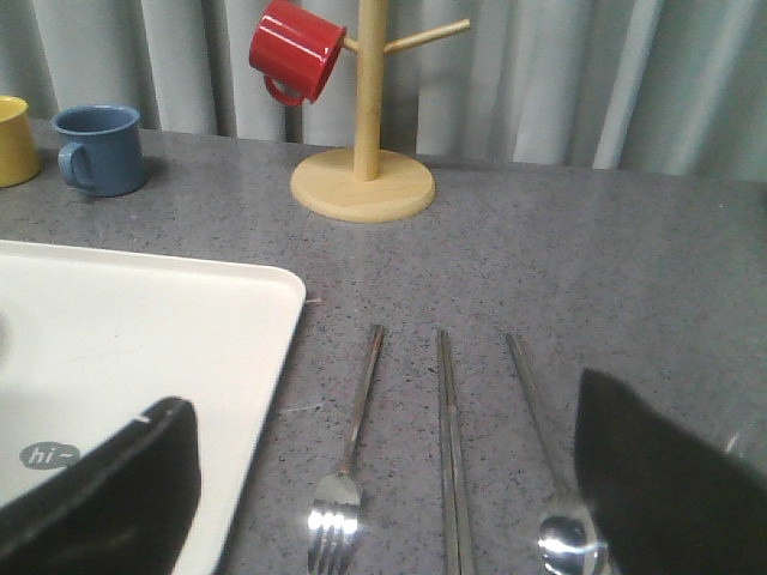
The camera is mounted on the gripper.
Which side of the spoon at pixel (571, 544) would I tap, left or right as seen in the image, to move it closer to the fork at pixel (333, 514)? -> right
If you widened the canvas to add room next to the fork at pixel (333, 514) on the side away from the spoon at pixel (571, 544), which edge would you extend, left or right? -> left
